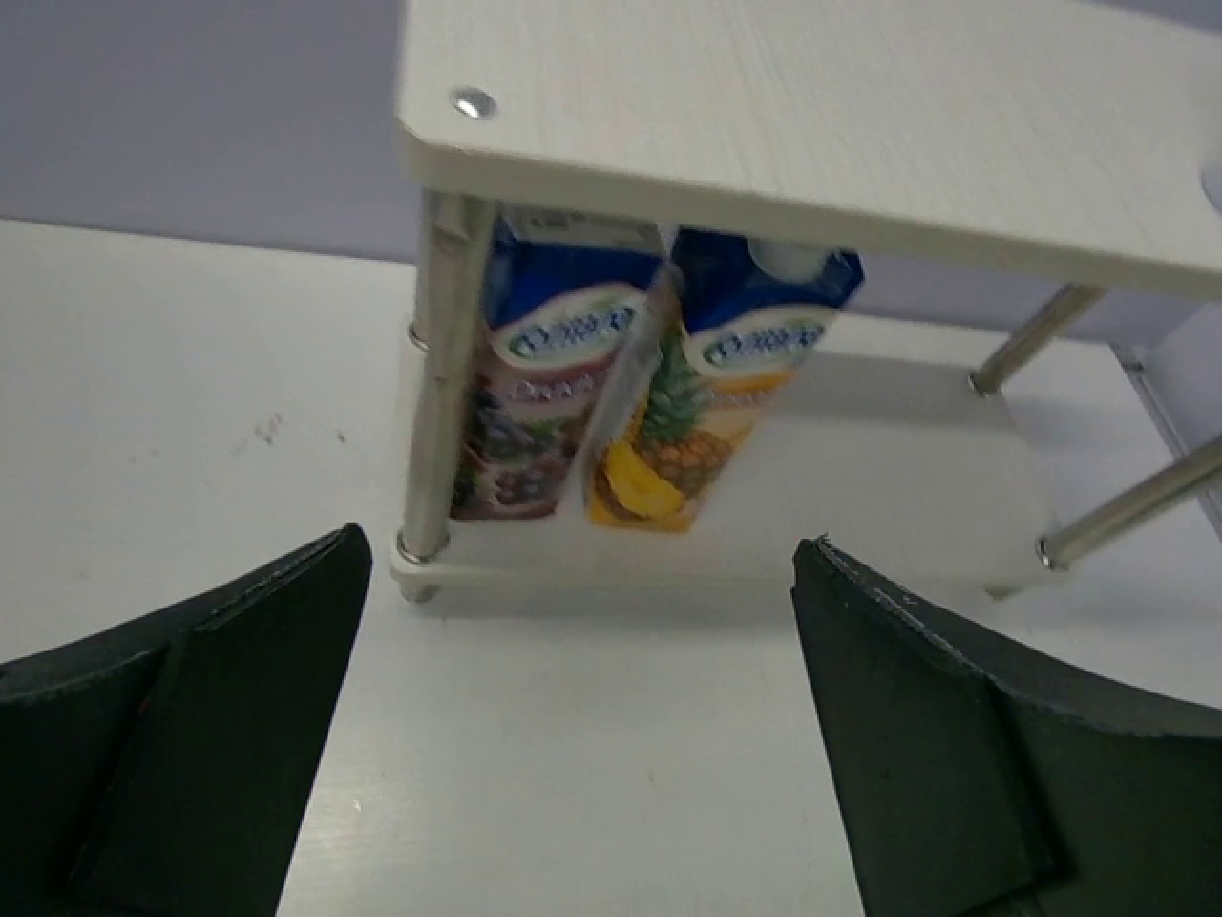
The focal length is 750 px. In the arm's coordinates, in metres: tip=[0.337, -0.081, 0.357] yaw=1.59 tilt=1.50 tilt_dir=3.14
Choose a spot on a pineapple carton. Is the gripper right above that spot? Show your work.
Pineapple carton: pixel (757, 297)
Spot straight below the gripper: (436, 831)
Offset right in the image ≈ 0.082 m
Offset up in the image ≈ 0.158 m
Image right, in the arm's axes = (cos(yaw), sin(yaw)) = (cos(1.59), sin(1.59)) = (-0.019, 1.000)
Image up, in the arm's axes = (-sin(yaw), cos(yaw)) = (-1.000, -0.019)
Move = offset right * image right + offset up * image up = 0.082 * (-0.019, 1.000) + 0.158 * (-1.000, -0.019) = (-0.160, 0.079) m
Goal = tip + move = (0.337, -0.081) + (-0.160, 0.079) = (0.177, -0.002) m
Distance to move = sqrt((-0.160)^2 + 0.079^2) = 0.178 m
Lined up (within 0.02 m)? 0.178 >= 0.02, so no
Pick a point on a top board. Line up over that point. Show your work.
Top board: pixel (1016, 134)
Spot straight below the gripper: (436, 831)
Offset right in the image ≈ 0.160 m
Offset up in the image ≈ 0.195 m
Image right, in the arm's axes = (cos(yaw), sin(yaw)) = (cos(1.59), sin(1.59)) = (-0.019, 1.000)
Image up, in the arm's axes = (-sin(yaw), cos(yaw)) = (-1.000, -0.019)
Move = offset right * image right + offset up * image up = 0.160 * (-0.019, 1.000) + 0.195 * (-1.000, -0.019) = (-0.198, 0.156) m
Goal = tip + move = (0.337, -0.081) + (-0.198, 0.156) = (0.139, 0.075) m
Distance to move = sqrt((-0.198)^2 + 0.156^2) = 0.252 m
Lined up already (within 0.02 m)? 0.252 >= 0.02, so no
